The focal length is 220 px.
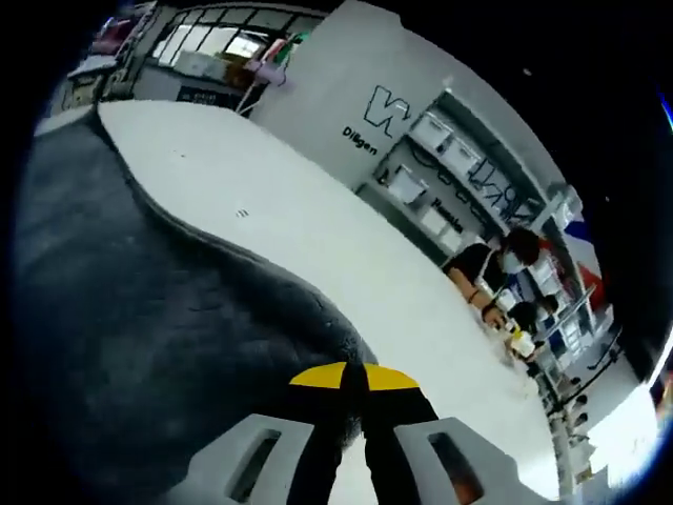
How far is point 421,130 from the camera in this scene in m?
1.548

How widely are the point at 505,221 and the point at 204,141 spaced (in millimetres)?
2891

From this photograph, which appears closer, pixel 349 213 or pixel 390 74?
pixel 349 213

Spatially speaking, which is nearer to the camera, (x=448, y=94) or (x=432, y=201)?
(x=448, y=94)

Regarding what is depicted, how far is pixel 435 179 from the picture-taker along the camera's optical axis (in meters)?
2.222

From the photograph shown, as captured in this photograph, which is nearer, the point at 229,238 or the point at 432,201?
the point at 229,238

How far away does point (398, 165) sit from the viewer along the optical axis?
223.9 cm

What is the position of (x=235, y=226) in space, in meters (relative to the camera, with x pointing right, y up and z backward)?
(-0.157, 0.050, -0.276)

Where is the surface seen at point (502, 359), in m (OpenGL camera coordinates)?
(0.580, -0.366, -0.637)

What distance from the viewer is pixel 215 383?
113mm

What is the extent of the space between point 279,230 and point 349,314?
0.168 meters

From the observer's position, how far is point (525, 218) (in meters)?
2.099

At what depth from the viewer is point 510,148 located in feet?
4.608

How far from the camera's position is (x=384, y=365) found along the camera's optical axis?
0.883 feet

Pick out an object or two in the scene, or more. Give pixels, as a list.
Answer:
- towel (127,316)

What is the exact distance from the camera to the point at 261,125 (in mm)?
2127

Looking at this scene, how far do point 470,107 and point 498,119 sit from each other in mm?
902

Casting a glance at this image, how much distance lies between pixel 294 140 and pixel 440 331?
2516 millimetres
